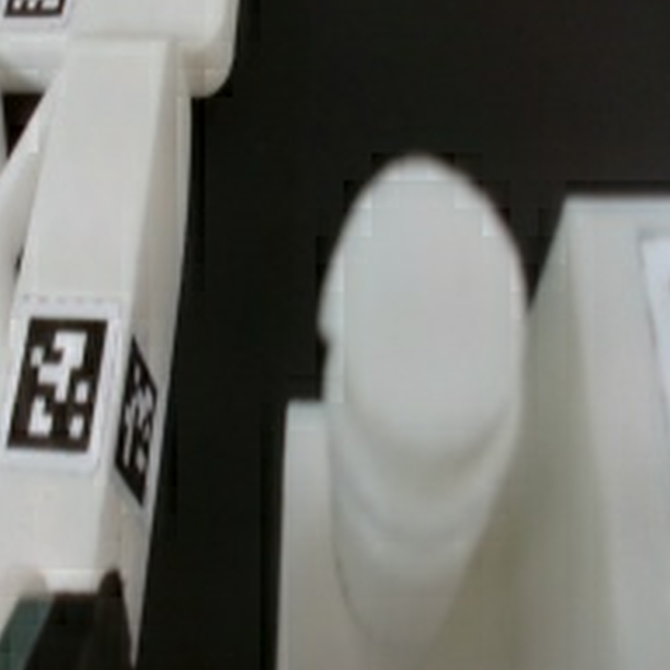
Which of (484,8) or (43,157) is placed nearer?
(43,157)

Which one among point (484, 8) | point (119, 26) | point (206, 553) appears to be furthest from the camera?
point (484, 8)

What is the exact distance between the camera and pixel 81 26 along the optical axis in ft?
0.57

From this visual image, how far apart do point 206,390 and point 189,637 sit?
0.04 m

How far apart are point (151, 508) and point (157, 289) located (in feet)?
0.11

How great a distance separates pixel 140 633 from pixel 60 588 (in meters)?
0.03

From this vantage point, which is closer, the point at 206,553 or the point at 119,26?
the point at 206,553

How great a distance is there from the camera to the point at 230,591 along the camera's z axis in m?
0.14

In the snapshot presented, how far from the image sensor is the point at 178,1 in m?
0.18

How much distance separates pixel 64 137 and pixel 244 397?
64 millimetres

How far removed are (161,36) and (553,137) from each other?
0.415 ft

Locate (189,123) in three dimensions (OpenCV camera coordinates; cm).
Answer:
(-4.7, -3.9, 17.7)

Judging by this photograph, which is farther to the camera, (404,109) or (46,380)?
(404,109)

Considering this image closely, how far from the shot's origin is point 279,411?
0.16 m

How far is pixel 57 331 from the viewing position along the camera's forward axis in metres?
0.13

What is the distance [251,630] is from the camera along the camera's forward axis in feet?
0.46

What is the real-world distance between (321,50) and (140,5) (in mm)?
60

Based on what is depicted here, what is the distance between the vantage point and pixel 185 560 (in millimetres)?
146

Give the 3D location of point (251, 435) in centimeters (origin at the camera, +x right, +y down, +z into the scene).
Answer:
(-2.4, 1.6, 15.5)

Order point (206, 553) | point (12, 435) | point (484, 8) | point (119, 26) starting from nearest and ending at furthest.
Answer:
point (12, 435) < point (206, 553) < point (119, 26) < point (484, 8)

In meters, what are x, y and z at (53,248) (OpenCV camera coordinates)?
(-0.073, -0.013, 0.140)

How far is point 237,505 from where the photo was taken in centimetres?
15.0

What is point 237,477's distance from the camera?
15.2 centimetres
